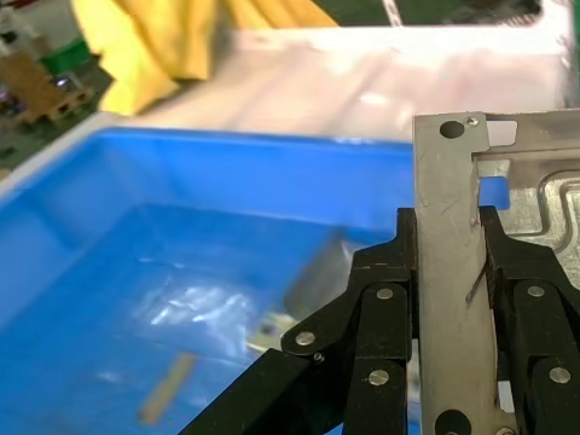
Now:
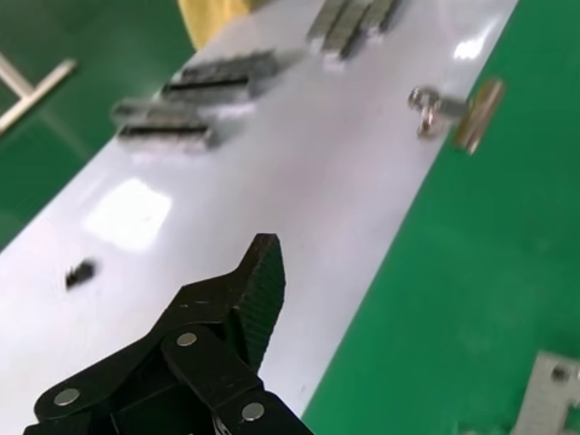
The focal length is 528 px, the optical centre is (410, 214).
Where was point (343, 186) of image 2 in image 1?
out of view
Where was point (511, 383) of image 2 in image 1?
out of view
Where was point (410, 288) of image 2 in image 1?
out of view
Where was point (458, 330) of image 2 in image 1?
out of view
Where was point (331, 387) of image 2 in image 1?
out of view
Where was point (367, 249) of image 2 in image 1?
out of view
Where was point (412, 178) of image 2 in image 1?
out of view
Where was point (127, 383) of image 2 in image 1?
on the gripper
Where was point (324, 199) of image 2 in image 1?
out of view
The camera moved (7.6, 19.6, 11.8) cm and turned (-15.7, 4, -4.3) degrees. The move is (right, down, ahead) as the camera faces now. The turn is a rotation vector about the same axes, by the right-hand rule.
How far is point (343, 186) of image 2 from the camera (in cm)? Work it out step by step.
Match in image 1: out of view, so can't triangulate
Depth by eye ≈ 48.8 cm
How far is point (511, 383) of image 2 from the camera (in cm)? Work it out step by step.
Match in image 1: out of view, so can't triangulate
Depth by eye ≈ 26.5 cm
